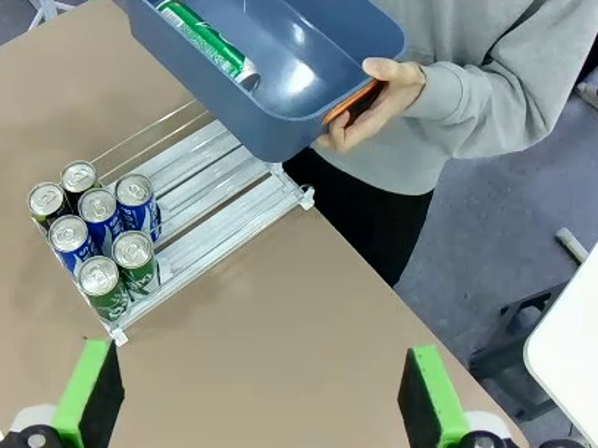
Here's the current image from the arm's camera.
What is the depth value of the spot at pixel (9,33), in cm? 203 centimeters
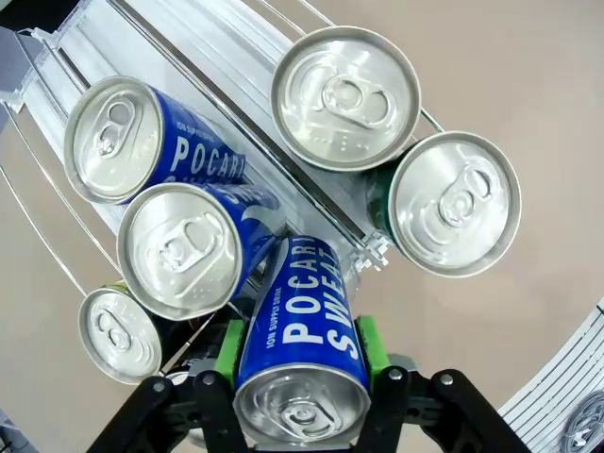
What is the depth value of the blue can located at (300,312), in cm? 12 centimeters
